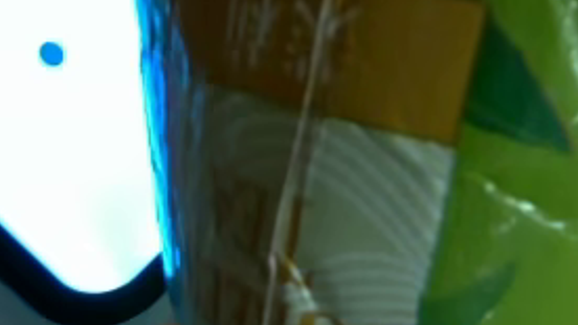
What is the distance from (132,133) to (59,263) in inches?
1.03

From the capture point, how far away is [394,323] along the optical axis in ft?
0.199

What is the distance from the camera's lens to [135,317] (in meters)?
0.130

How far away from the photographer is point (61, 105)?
0.395 feet

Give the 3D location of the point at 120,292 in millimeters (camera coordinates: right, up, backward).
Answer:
(-30, -24, -128)

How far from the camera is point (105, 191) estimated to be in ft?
0.411

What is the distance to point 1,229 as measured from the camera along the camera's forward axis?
0.381 ft

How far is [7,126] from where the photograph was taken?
116 mm

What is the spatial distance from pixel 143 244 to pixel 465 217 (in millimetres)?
84

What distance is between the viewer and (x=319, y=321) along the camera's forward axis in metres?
0.062

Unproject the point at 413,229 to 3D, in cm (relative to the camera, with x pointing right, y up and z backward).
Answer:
(1.1, -0.6, -5.9)

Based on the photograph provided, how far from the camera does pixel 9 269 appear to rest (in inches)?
4.63

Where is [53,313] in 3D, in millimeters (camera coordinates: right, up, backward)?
(-40, -26, -122)

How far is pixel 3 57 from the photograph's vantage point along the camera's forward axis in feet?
0.377
